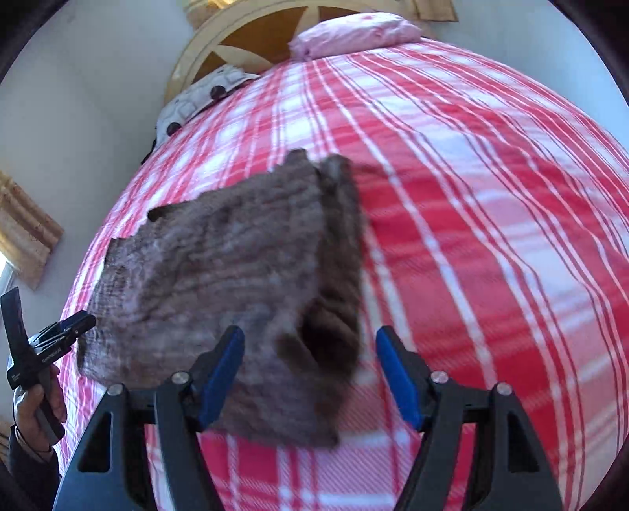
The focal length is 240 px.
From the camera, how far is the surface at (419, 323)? 130 mm
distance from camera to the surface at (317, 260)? 159 mm
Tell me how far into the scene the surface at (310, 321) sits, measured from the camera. 134 mm
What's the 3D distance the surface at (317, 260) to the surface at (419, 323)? 77 mm
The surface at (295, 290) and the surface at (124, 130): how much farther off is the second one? 1079 mm
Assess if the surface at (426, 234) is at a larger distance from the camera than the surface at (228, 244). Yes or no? no
